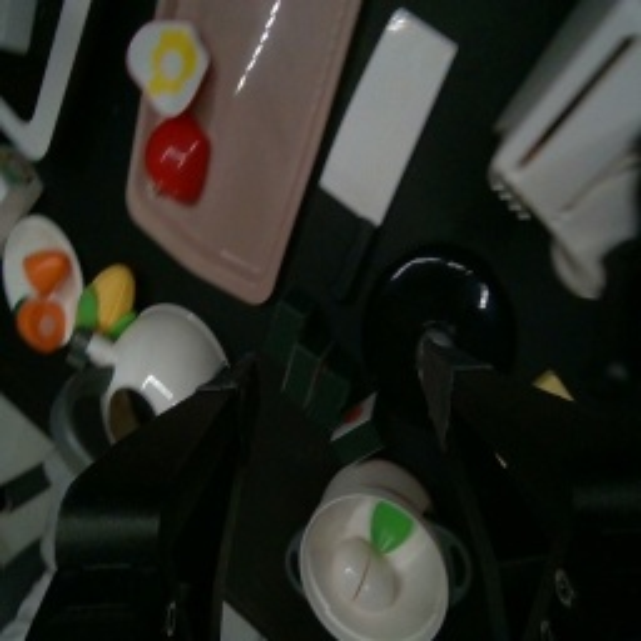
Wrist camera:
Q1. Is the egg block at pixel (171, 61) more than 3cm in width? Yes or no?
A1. Yes

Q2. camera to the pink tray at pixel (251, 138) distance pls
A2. 32.1cm

